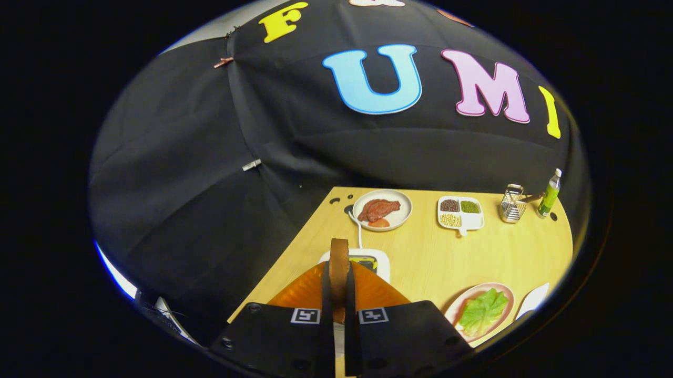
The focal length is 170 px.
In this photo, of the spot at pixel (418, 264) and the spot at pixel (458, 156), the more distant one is the spot at pixel (458, 156).
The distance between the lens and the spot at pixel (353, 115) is 56.7 cm.
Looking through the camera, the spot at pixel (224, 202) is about 61.1 cm away.
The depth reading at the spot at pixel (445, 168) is 57.3 cm.
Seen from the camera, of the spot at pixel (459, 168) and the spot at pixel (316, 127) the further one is the spot at pixel (316, 127).
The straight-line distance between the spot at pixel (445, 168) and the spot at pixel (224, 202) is 90.8 cm.
